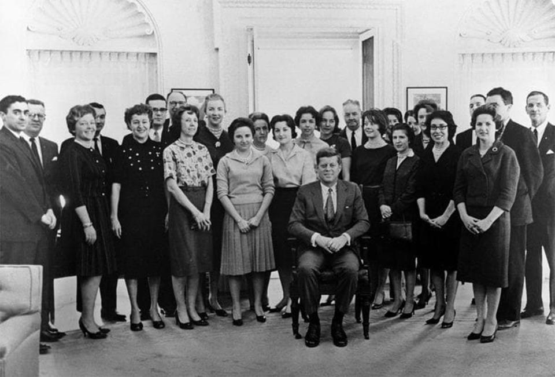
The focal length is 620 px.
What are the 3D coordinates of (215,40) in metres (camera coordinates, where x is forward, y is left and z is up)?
(5.27, 0.53, 1.25)

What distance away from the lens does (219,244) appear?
16.0 feet

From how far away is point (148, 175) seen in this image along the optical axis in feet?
14.9

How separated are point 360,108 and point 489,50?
1153mm

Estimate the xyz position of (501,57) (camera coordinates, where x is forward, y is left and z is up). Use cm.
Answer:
(473, -171, 100)

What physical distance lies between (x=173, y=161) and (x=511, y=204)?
7.83 ft

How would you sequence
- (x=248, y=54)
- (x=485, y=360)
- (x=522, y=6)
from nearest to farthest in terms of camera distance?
(x=485, y=360), (x=522, y=6), (x=248, y=54)

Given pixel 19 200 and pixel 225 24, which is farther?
pixel 225 24

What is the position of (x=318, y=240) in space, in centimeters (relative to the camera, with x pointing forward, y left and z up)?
(432, -28, -36)

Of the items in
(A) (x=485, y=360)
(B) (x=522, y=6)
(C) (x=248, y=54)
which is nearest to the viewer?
(A) (x=485, y=360)

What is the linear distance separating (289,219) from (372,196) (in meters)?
0.74

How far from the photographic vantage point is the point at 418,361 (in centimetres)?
386

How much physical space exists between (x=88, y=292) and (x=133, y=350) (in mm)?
580

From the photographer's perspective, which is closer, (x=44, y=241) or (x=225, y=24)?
(x=44, y=241)

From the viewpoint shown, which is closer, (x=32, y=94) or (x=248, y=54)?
(x=32, y=94)

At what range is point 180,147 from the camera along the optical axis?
461cm

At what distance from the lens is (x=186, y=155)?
15.1 feet

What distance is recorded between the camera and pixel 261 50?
210 inches

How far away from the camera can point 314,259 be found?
14.2 ft

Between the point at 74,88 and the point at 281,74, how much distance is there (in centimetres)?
180

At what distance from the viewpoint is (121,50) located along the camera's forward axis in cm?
491

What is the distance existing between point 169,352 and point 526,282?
8.85 ft

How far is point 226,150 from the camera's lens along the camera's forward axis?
4945 mm
